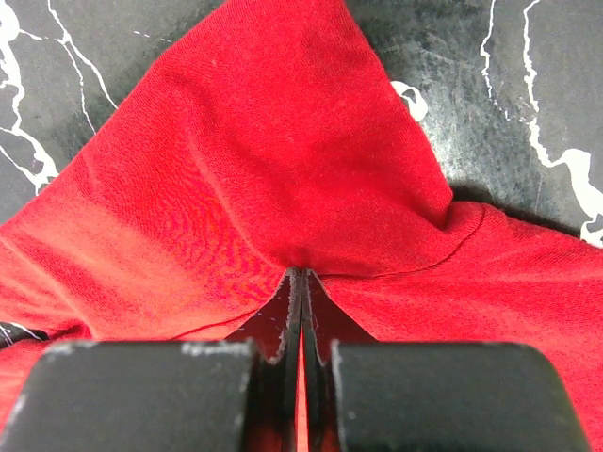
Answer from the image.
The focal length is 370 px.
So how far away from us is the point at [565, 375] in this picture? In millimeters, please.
The camera sees the point at [565, 375] at a depth of 159 millimeters.
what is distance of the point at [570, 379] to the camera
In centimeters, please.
The point at [570, 379] appears at a camera distance of 15.9 centimeters.
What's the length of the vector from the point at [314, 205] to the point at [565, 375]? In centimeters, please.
A string stretched from the point at [314, 205] to the point at [565, 375] would measure 13.5 centimeters.
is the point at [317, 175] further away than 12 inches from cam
No
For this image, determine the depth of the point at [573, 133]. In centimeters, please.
From the lens, the point at [573, 133] is about 12.0 centimeters away.
